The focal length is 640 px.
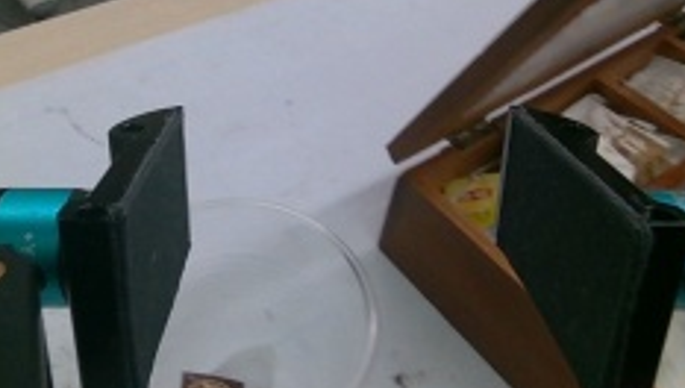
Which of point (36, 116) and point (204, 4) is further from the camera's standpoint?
point (204, 4)

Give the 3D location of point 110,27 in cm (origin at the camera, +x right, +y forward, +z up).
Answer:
(-15.4, 40.6, 11.0)

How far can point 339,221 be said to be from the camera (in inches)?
12.01

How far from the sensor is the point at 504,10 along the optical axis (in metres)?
0.45

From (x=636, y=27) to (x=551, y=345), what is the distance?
0.18 metres

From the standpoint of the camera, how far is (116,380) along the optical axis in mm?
77

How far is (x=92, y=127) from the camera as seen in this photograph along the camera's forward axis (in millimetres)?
322

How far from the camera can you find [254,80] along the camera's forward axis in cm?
36.4

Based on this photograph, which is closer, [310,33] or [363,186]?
[363,186]

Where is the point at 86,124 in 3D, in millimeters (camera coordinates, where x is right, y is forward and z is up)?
(-135, 324, 36)

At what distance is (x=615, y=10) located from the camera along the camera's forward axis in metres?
0.22

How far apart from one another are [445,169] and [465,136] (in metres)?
0.02

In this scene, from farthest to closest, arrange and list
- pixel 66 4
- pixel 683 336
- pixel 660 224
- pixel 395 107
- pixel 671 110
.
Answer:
1. pixel 66 4
2. pixel 395 107
3. pixel 671 110
4. pixel 683 336
5. pixel 660 224

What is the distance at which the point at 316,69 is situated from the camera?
14.92 inches

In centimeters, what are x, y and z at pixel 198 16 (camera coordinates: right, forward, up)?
(-9.8, 42.0, 12.1)

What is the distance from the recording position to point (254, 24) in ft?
1.31

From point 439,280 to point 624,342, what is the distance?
19.1cm

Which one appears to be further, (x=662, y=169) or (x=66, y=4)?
(x=66, y=4)

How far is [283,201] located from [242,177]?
0.03m

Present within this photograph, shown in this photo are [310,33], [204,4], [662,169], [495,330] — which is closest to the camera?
[495,330]

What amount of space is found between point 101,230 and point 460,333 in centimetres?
22.2

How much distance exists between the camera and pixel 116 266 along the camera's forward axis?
0.07 m
